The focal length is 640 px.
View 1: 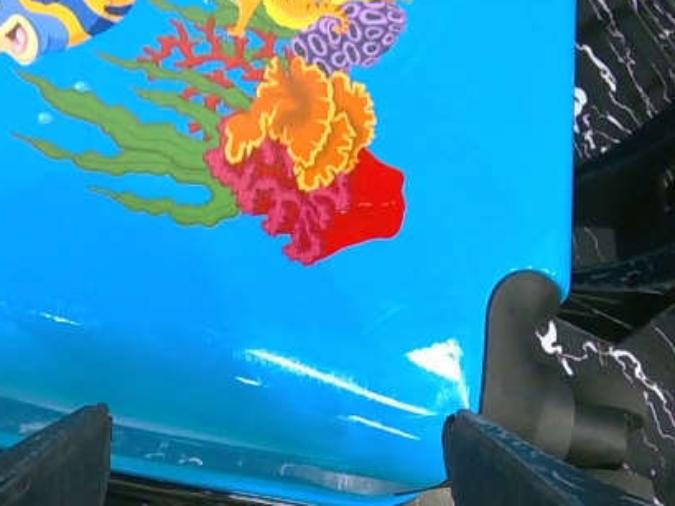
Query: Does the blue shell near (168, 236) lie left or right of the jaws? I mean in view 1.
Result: Going by the photo, left.
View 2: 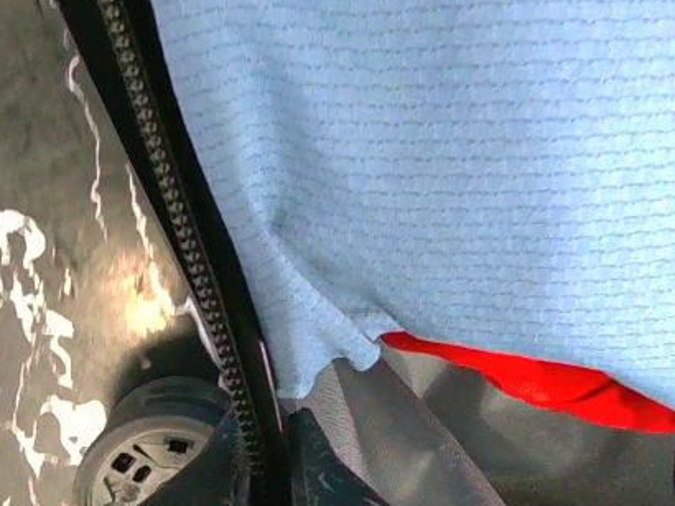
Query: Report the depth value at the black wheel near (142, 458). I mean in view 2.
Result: Depth: 0.200 m.
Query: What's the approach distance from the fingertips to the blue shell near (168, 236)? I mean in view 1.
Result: 0.056 m ahead.
